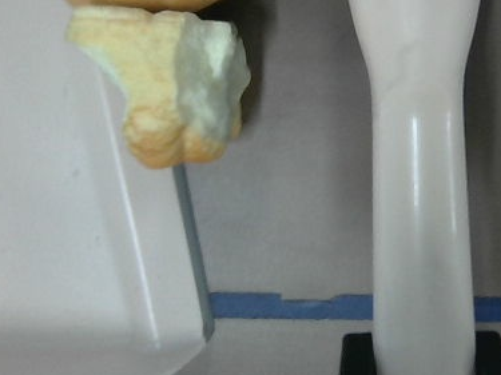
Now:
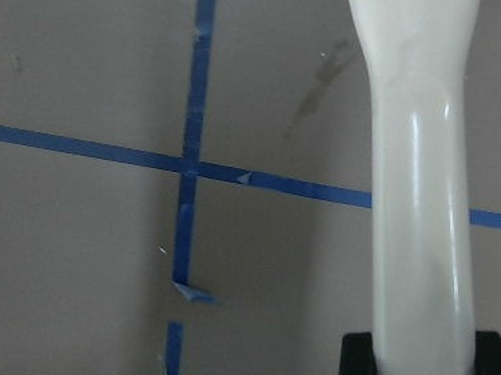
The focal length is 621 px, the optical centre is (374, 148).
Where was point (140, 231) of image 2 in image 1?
out of view
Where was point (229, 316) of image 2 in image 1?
out of view
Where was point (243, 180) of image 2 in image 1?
out of view
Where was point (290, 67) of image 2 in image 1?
out of view
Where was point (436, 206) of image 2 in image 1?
moved
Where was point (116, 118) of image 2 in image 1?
out of view
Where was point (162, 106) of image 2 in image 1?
out of view
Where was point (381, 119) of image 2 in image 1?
moved
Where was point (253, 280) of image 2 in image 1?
out of view
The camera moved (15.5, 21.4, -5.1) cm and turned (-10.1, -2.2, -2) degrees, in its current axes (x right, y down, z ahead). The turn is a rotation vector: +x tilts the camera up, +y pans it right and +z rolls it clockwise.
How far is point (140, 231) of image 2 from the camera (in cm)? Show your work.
In image 1: out of view, so can't triangulate
Depth ~ 37.2 cm
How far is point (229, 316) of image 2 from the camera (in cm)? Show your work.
In image 1: out of view, so can't triangulate
Depth ~ 38.9 cm
